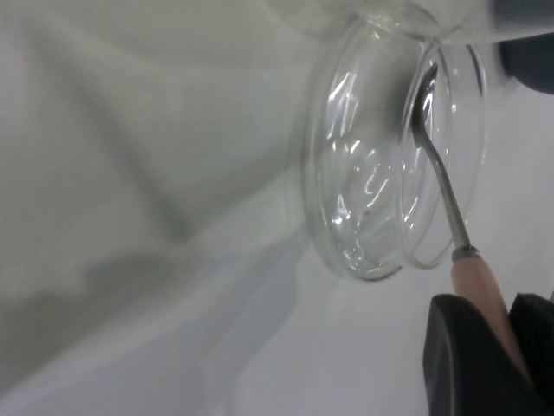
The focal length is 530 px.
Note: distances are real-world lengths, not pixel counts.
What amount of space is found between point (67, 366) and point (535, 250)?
410 mm

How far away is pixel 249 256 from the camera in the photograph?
0.143m

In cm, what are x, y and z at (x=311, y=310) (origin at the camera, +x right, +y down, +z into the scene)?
(0.9, 3.2, 17.4)

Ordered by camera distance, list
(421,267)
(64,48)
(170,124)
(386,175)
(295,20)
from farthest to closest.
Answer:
(421,267)
(386,175)
(295,20)
(170,124)
(64,48)

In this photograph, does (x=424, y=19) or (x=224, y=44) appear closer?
(x=224, y=44)

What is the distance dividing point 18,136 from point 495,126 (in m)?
0.261

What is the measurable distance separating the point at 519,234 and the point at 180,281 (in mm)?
319

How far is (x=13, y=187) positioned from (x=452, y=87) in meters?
0.192

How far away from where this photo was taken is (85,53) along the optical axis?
3.81 inches

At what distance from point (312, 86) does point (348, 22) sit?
0.025 m

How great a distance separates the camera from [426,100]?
211mm

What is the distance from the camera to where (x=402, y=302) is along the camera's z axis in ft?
0.767

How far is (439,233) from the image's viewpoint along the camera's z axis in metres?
0.249

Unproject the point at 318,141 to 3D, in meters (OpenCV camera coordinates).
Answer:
(0.011, -0.022, 0.160)

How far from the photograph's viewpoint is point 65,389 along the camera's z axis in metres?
0.105

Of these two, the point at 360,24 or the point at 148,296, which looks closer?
the point at 148,296

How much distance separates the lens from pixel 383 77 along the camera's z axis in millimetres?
182

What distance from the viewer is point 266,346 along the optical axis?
0.514ft

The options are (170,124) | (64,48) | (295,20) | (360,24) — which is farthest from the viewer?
(360,24)

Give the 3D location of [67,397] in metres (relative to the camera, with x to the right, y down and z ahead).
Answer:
(-0.042, 0.036, 0.106)

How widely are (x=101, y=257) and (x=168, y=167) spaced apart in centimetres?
2.4

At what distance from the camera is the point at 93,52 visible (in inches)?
3.86

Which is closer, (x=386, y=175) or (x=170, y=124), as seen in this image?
(x=170, y=124)
